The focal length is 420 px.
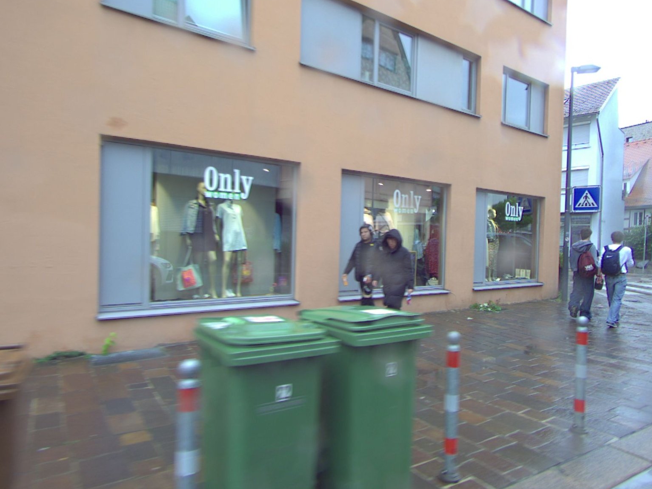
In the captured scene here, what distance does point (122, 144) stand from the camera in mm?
5432

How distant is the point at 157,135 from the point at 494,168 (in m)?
7.80

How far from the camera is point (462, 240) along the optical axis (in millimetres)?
9552

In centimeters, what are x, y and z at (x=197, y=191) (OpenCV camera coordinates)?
(-205, -81, 660)

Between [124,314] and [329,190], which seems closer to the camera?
[124,314]

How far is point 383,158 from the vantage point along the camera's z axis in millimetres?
7987

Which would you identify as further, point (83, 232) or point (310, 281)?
point (310, 281)

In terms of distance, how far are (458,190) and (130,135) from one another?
681 cm

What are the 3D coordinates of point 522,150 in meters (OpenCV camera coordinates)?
(4.98, -2.29, 10.85)

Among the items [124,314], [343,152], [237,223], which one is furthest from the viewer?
[343,152]

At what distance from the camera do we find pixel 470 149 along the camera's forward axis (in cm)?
958

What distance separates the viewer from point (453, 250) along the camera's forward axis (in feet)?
30.8

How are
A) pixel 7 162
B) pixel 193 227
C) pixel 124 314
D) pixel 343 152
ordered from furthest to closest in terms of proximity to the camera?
pixel 343 152
pixel 193 227
pixel 124 314
pixel 7 162

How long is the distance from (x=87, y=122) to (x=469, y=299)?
8.22 m

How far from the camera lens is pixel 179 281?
20.9 feet

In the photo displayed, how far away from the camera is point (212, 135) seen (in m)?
6.01

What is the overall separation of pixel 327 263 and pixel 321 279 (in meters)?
0.29

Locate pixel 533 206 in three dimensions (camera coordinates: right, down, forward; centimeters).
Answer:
(563, -100, 1162)

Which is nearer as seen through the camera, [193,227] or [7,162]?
[7,162]

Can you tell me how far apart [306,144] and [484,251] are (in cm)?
624

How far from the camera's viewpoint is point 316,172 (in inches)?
280

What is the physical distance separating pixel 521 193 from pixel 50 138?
10416 mm

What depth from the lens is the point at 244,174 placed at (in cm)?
664
